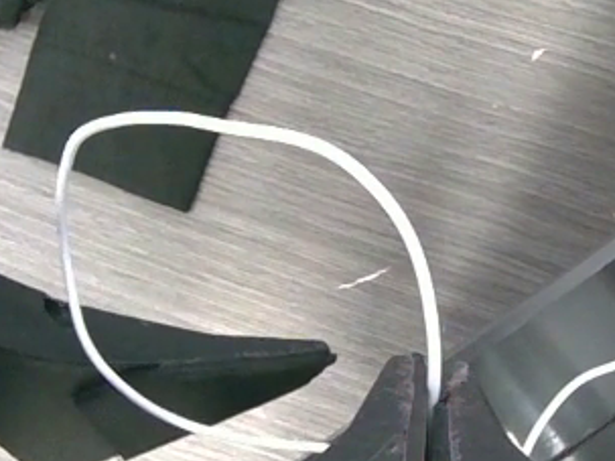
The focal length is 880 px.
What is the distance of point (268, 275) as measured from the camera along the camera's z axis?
0.407 metres

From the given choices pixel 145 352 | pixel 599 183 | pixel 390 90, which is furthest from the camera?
pixel 390 90

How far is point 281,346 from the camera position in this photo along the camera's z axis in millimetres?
227

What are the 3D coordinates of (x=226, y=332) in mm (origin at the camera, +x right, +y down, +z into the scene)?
(-35, 47, 412)

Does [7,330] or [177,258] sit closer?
[7,330]

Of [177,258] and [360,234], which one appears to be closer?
[360,234]

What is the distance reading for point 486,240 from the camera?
0.377 m

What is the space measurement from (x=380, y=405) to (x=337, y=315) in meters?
0.278

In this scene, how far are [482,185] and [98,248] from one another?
18.3cm

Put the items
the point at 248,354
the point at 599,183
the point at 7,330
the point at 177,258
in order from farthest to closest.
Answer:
the point at 177,258 → the point at 599,183 → the point at 248,354 → the point at 7,330

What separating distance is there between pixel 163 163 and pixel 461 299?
0.486 ft

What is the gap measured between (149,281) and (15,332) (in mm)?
257

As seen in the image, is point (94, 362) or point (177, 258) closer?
point (94, 362)

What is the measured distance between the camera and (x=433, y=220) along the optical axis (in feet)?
1.262

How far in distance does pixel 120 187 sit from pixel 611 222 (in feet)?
0.724

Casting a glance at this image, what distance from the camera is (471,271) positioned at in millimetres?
379

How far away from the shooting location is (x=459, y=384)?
5.00 inches

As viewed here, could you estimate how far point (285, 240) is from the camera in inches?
15.95

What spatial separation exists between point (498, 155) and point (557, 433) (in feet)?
0.558

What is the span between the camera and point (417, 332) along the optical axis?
1.264 feet

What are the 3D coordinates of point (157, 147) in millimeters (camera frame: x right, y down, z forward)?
(-65, -37, 414)

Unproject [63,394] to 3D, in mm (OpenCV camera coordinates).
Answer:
(-48, 34, 185)

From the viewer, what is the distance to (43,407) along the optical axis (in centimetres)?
18.6
